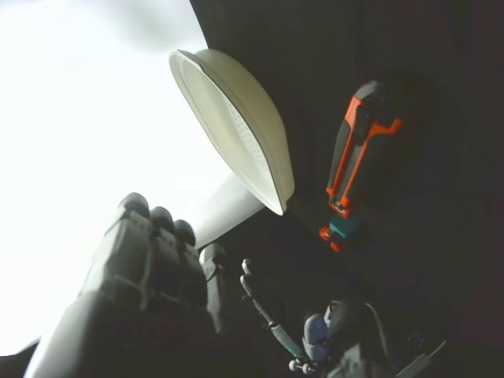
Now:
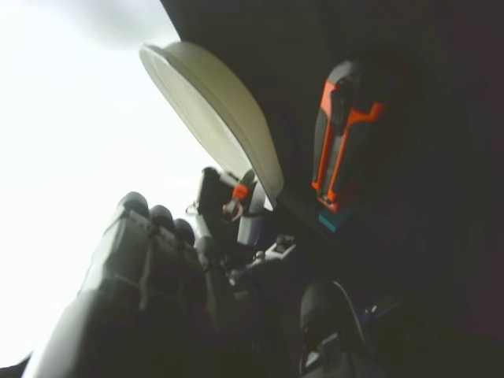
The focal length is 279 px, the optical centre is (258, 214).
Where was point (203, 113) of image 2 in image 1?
[220, 117]
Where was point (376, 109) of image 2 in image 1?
[396, 124]
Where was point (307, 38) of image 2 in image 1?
[337, 56]
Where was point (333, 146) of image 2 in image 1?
[352, 155]
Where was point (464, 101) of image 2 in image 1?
[475, 123]
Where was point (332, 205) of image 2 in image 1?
[344, 211]
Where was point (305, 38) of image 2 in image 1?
[334, 56]
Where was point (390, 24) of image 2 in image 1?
[415, 51]
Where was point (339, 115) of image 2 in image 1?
[361, 127]
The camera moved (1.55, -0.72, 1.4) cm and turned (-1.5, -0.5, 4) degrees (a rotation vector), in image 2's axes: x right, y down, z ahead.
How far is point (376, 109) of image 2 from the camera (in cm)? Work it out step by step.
Match in image 1: (396, 124)
Lens distortion: too large to triangulate
Depth ≈ 12.4 cm
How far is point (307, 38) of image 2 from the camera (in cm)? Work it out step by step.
Match in image 1: (337, 56)
Lens distortion: too large to triangulate
Depth ≈ 14.5 cm
